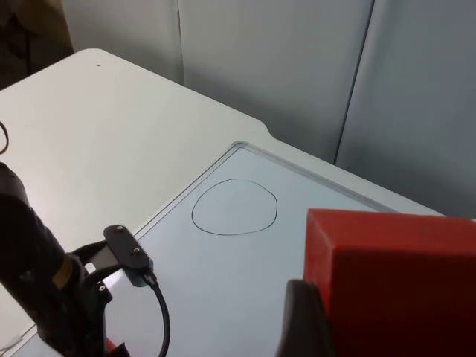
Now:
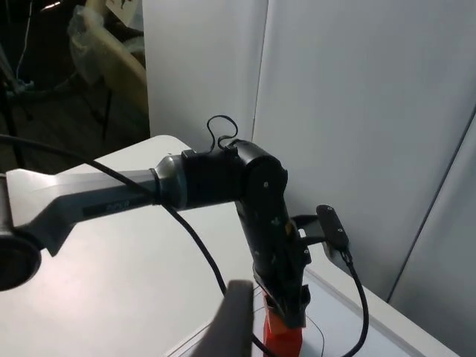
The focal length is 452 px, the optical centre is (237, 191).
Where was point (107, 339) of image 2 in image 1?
[67, 236]
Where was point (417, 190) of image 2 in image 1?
[344, 43]
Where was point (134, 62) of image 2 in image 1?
out of view
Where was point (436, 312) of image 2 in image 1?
[378, 164]
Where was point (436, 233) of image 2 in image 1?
[368, 83]
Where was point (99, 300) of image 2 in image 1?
[51, 205]
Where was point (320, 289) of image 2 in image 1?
[268, 162]
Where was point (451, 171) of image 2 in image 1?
[373, 14]
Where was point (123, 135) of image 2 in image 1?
hidden
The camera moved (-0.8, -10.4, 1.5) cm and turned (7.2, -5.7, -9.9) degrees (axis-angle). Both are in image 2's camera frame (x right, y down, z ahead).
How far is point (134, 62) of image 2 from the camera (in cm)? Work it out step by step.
In image 1: out of view, so can't triangulate
Estimated depth ~ 193.0 cm
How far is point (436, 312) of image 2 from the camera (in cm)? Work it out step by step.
In image 1: (378, 164)
Lens distortion: small
With the camera's turn undone = (378, 164) rotated by (-7.2, 5.7, 9.9) degrees = (427, 250)
Shift in y = 250 - 312 = -62 px
Pixels from centre = 250 - 191 = 59 px
Depth = (focal length * move down - pixels from centre * move ahead) / shift = (452 * (-10.4) - 59 * 1.5) / (-62) = (-4700.8 - 88.5) / (-62) = -4789.3 / (-62) = 77.2 cm
